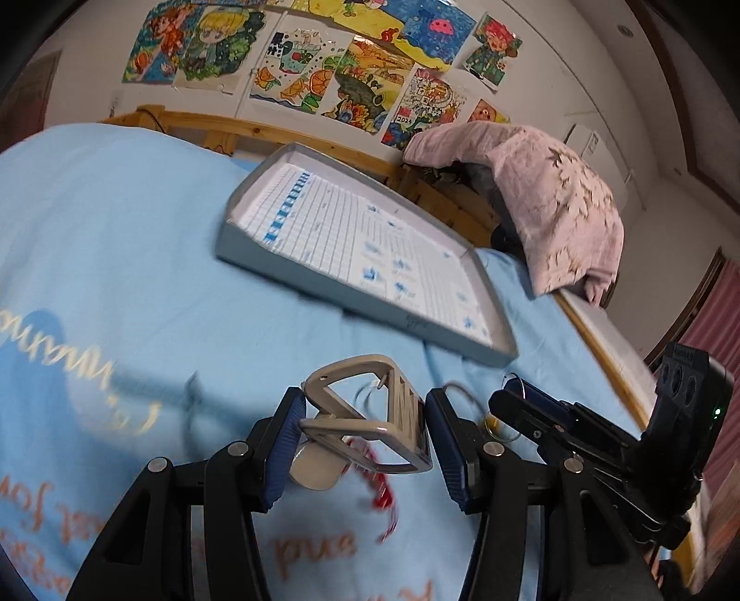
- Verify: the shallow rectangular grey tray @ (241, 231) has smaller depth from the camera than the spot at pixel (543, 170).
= Yes.
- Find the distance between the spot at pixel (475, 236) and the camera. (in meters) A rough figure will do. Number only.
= 0.75
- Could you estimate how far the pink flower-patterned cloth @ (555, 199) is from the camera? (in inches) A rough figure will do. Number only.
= 18
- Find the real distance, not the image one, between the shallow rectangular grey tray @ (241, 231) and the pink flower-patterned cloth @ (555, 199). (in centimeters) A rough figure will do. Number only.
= 59
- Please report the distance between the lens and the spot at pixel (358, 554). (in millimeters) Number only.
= 120
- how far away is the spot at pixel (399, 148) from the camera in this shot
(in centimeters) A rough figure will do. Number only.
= 100
